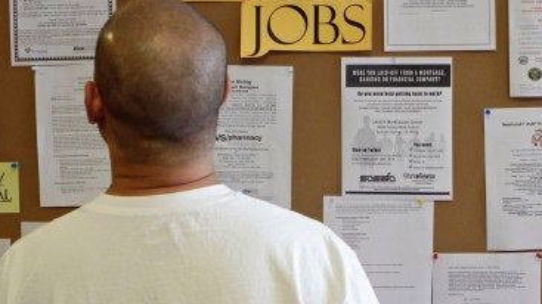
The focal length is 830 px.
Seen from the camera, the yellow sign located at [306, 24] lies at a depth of 5 ft.
